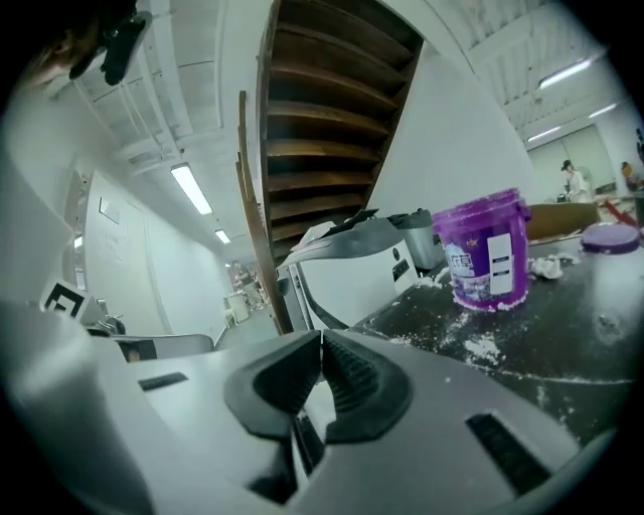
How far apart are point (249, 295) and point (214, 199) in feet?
8.361

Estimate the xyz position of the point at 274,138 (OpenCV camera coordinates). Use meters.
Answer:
(-0.349, -0.857, 0.922)

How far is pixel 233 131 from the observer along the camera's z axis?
124.1 centimetres

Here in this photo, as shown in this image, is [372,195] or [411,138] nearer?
[411,138]

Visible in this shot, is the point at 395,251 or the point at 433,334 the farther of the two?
the point at 395,251

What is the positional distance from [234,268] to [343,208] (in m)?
3.881

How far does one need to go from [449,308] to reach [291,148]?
1.244 meters

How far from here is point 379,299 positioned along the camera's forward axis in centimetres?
48.2

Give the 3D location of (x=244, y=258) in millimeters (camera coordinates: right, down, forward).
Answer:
(-2365, 95, 4303)

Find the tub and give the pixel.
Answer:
(485, 252)

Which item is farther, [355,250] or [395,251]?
[395,251]

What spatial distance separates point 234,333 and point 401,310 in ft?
11.549

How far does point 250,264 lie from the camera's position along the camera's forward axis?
4.347 metres

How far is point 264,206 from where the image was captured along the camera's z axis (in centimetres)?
118.3

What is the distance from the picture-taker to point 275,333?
2.289 metres

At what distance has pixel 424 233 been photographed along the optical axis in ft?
2.967

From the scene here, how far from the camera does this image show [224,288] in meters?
4.001

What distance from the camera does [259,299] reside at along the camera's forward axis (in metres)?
3.854
